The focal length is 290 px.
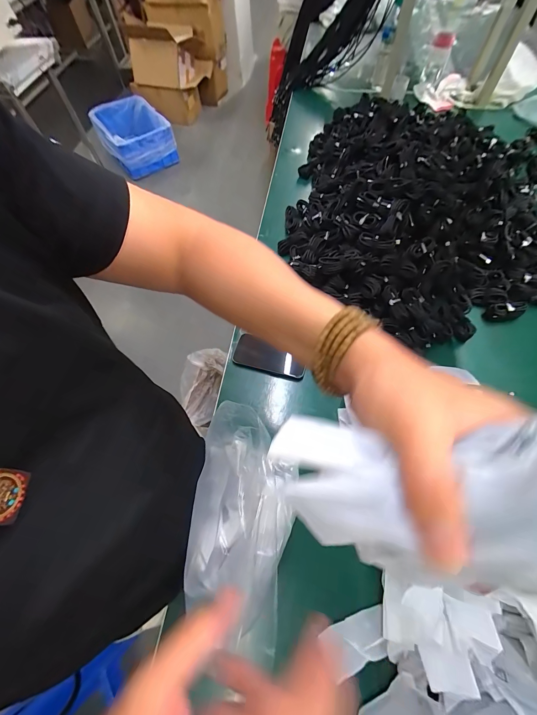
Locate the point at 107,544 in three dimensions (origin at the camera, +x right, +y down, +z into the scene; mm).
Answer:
(-139, 161, 248)

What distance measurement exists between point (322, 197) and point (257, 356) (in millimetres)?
472

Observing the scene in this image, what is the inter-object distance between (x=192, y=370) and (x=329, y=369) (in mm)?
821

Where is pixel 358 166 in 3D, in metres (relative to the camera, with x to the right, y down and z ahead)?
(0.221, -0.469, 0.707)

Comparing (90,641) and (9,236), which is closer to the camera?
(9,236)

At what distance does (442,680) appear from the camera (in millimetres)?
304

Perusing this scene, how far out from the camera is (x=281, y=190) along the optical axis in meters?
0.971

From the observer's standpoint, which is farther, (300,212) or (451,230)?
(300,212)

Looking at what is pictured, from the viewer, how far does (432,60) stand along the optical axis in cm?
93.5

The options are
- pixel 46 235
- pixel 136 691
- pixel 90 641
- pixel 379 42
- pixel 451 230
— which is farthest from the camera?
pixel 379 42

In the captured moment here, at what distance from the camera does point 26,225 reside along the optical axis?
0.189m

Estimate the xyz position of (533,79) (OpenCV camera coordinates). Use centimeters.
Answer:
(79.4, -83.5, 86.4)

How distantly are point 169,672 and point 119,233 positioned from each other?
0.924ft

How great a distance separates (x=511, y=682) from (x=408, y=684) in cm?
11.6

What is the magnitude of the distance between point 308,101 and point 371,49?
24.9cm

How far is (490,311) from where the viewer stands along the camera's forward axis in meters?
0.616

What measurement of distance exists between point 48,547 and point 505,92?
146.2 centimetres

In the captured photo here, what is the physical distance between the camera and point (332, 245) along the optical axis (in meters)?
0.653

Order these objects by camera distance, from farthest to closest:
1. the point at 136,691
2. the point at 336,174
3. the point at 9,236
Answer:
the point at 336,174 > the point at 9,236 > the point at 136,691

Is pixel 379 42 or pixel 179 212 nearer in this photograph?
pixel 179 212

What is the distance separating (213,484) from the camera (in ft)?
1.282

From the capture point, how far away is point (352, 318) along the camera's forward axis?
0.193 metres

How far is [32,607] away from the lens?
210 millimetres
